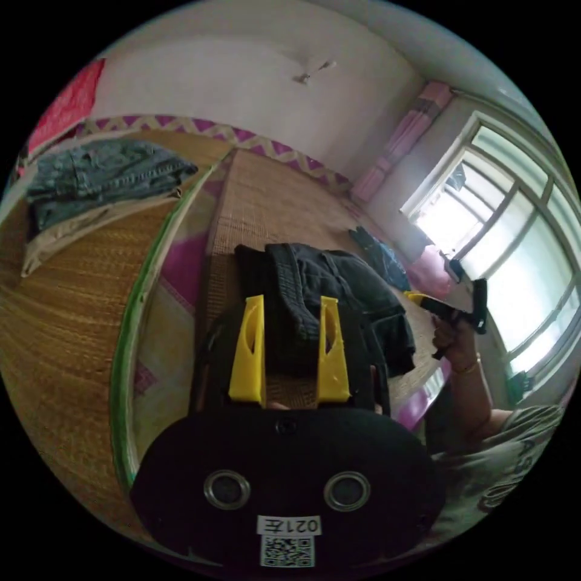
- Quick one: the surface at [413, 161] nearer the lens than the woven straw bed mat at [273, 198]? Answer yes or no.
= No
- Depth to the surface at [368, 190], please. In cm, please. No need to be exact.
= 187
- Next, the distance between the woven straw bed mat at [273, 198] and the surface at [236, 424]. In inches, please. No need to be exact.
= 34
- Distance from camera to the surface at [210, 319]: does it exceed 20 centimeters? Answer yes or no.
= Yes
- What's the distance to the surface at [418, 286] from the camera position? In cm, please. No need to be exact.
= 116
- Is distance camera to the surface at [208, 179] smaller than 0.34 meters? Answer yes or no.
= No
